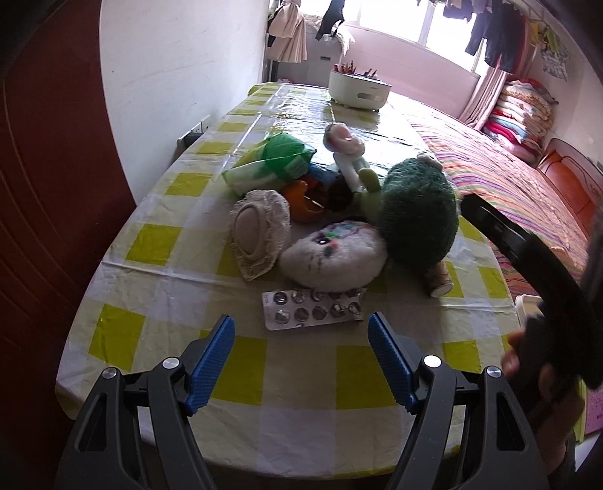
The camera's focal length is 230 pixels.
Question: depth from camera for the table at x=286, y=373
Round it.
Answer: 0.16 m.

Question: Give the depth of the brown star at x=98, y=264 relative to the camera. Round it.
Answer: There isn't a brown star in this view.

Question: What's the distance to the toys at x=417, y=215 from the camera position? Round it.
Answer: 0.16 m.

